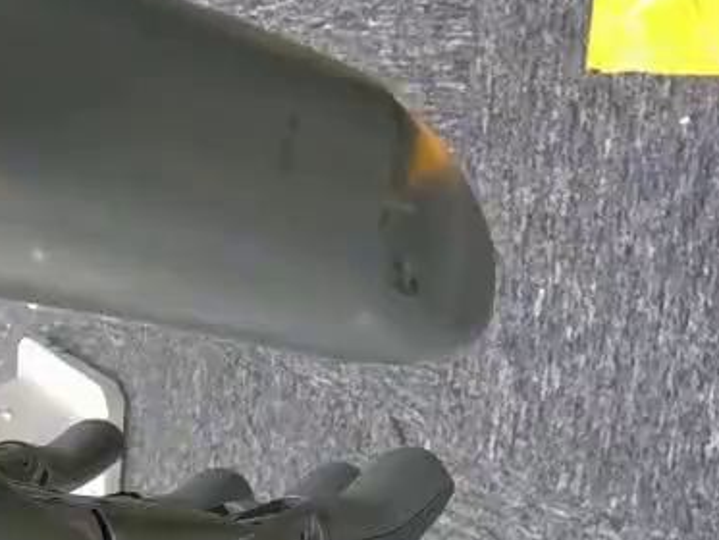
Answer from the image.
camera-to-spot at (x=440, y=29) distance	70 cm
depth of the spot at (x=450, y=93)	70 cm
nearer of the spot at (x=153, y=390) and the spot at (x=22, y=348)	The spot at (x=153, y=390)
